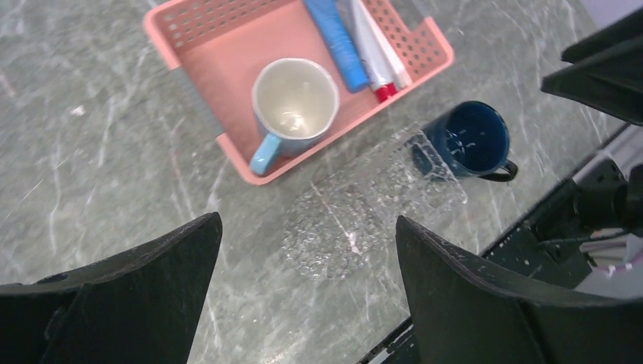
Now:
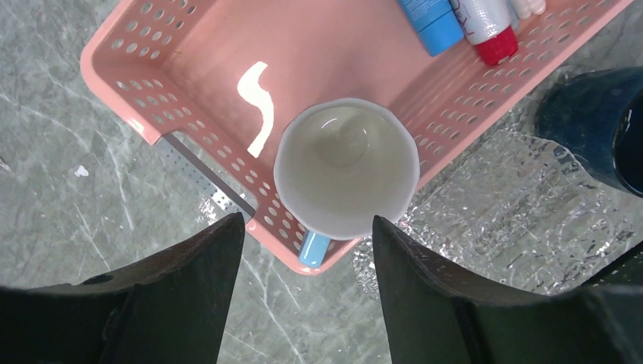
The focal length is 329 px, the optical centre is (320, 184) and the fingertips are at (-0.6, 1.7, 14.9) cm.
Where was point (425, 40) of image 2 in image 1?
[346, 79]
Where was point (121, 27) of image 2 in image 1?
[177, 8]
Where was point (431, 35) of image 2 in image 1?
[349, 76]
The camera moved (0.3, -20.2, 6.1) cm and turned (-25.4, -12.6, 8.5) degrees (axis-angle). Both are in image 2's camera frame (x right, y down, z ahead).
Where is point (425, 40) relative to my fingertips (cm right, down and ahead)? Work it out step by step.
Same point in image 1: (346, 79)
Lens distortion: small
Corrected for the turn = (346, 79) rotated by (25.4, 12.6, -8.5) degrees = (407, -146)
Disparity in y = -146 - 40 = -186 px
Pixels from centre = -146 - 184 = -330 px
Depth = (focal length * move down - pixels from centre * move ahead) / disparity = (329 * (-20.2) - (-330) * 6.1) / (-186) = (-6645.8 - (-2013)) / (-186) = -4632.8 / (-186) = 24.9 cm
Right of the camera = (x - centre x) * depth / focal length = (425 - 320) * 24.9 / 329 = 7.9 cm
Down from the camera = (y - centre y) * depth / focal length = (40 - 184) * 24.9 / 329 = -10.9 cm
From the fingertips = (right, down, depth) - fingertips = (7.9, -10.9, 24.9) - (-0.6, 1.7, 14.9) = (8.5, -12.6, 10.0) cm
Is that point where the fingertips would close? no
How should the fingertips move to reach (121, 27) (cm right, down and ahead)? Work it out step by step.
Same point in image 1: (177, 8)
Lens distortion: small
Corrected for the turn = (177, 8) rotated by (25.4, 12.6, -8.5) degrees = (173, -192)
Disparity in y = -192 - 27 = -219 px
Pixels from centre = -192 - 184 = -376 px
Depth = (focal length * move down - pixels from centre * move ahead) / disparity = (329 * (-20.2) - (-376) * 6.1) / (-219) = (-6645.8 - (-2293.6)) / (-219) = -4352.2 / (-219) = 19.9 cm
Right of the camera: about -12.2 cm
Down from the camera: about -9.6 cm
From the fingertips = (right, down, depth) - fingertips = (-12.2, -9.6, 19.9) - (-0.6, 1.7, 14.9) = (-11.6, -11.3, 5.0) cm
Is that point where the fingertips would close? no
